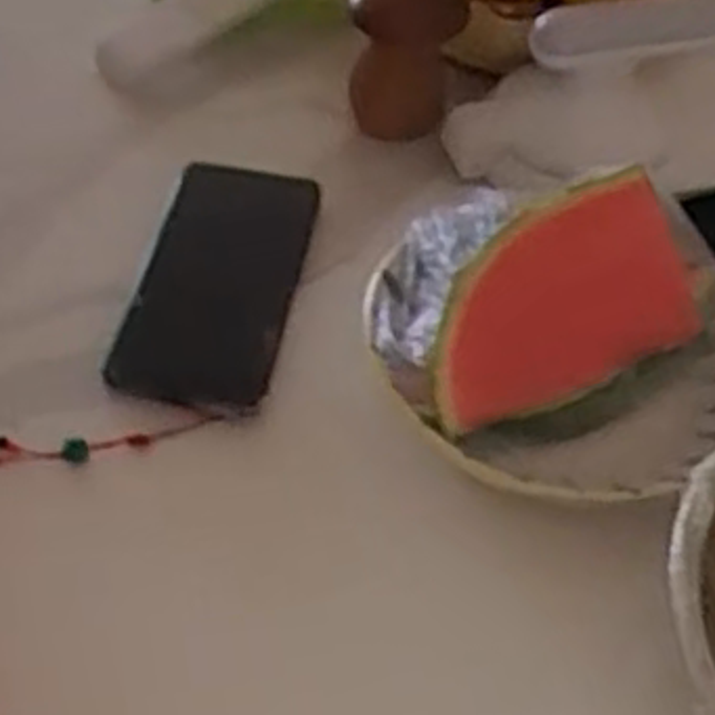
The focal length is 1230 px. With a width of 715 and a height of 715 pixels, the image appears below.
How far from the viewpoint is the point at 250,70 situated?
0.72 metres

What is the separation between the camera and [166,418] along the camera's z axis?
1.800 feet

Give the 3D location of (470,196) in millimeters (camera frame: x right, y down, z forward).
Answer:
(54, -79, 608)

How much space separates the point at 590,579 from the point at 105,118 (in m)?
0.38

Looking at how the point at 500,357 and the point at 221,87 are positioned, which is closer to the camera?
the point at 500,357

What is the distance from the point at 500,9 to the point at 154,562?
33.2cm

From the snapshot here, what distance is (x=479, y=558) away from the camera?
533 millimetres

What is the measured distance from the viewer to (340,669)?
0.55 meters

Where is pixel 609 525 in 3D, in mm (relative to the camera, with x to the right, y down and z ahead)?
(101, 68, 516)

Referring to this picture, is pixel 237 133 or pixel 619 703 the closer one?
pixel 619 703

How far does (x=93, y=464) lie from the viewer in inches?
21.10

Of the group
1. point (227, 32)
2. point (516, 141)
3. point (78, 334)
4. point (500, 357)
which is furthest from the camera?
point (227, 32)

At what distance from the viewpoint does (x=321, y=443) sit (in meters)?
0.53

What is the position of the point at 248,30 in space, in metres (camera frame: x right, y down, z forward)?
(-0.065, -0.195, 0.728)

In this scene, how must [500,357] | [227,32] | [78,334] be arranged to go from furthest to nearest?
[227,32] → [78,334] → [500,357]

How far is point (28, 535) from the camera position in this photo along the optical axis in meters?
0.55

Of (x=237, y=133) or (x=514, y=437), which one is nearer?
(x=514, y=437)

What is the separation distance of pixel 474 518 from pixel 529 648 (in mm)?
62

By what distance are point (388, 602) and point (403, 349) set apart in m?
0.11

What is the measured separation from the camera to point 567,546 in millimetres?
524

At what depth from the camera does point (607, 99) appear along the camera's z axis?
64.7 centimetres

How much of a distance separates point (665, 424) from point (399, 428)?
115 millimetres

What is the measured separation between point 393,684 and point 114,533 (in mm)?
139
